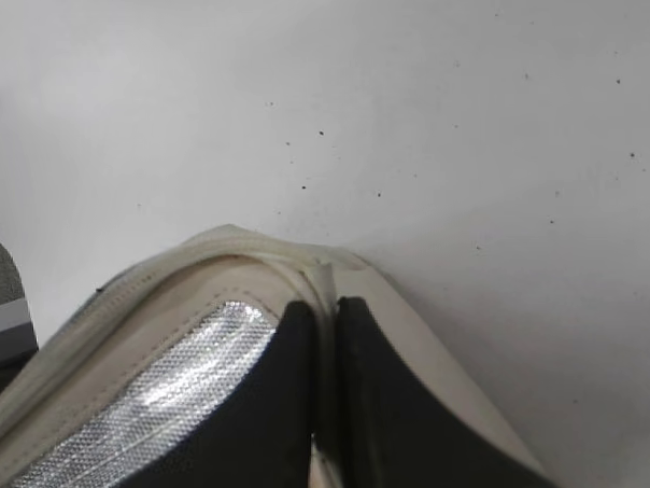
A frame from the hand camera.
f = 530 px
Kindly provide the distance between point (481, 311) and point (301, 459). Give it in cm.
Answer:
The distance is about 16.6cm.
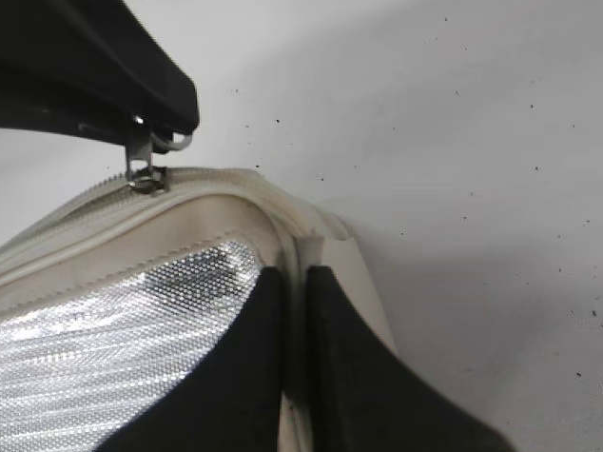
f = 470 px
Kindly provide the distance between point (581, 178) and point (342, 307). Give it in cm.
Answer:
The distance is about 16.0cm.
